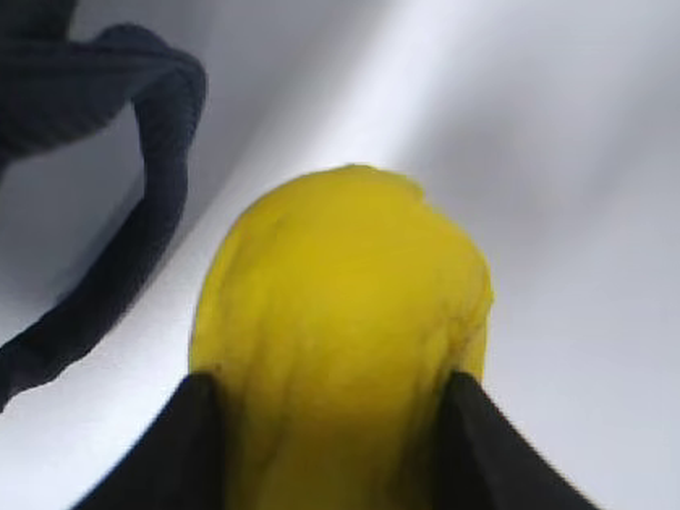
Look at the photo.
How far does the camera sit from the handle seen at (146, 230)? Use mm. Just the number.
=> 220
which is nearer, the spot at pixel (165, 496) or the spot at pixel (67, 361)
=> spot at pixel (165, 496)
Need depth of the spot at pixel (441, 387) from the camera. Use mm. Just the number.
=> 114
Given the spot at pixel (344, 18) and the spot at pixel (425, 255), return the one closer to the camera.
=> spot at pixel (425, 255)
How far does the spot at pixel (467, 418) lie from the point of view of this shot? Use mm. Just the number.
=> 102
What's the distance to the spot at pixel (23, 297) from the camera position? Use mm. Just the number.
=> 240
